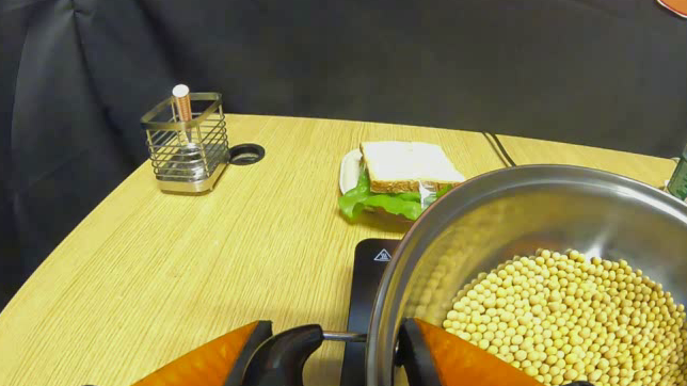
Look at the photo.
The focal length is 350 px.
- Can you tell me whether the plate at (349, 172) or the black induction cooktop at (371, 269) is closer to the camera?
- The black induction cooktop
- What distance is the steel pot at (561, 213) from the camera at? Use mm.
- 189 mm
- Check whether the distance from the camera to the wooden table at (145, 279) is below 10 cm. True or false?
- False
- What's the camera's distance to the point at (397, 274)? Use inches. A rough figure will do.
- 5 in
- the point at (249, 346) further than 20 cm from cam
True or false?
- False
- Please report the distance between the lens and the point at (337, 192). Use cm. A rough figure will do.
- 38 cm
